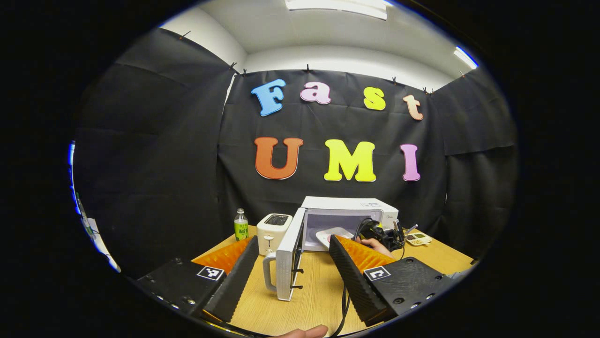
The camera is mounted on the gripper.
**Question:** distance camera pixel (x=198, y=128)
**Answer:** 72.2 cm.

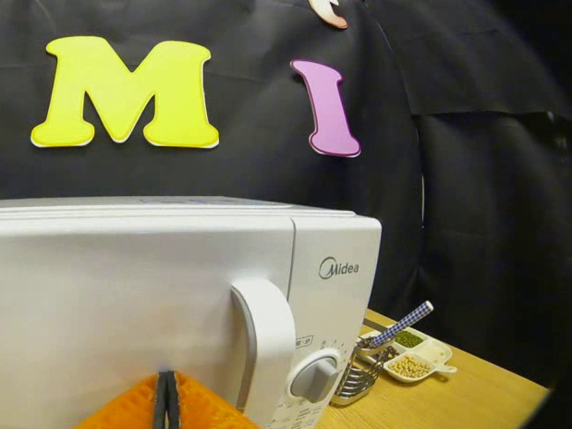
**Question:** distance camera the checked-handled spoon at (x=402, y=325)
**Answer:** 29.5 cm.

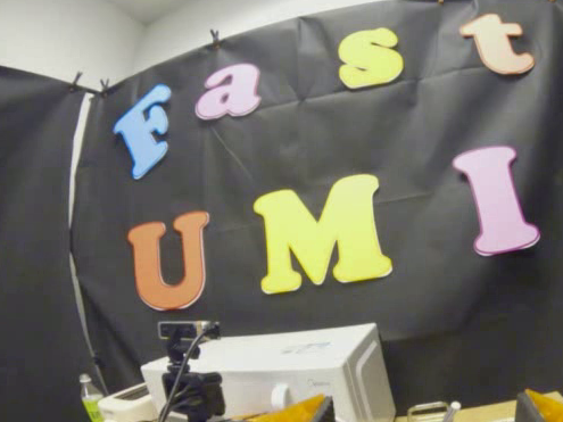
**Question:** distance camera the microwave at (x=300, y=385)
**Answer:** 47.9 cm.

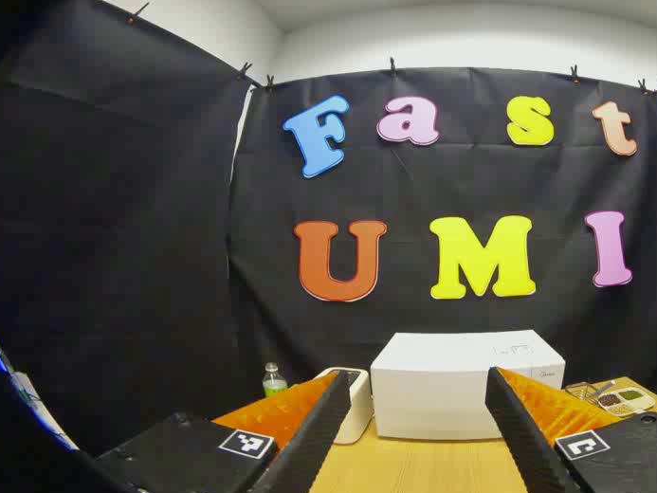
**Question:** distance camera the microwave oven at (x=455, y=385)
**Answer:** 48.7 cm.

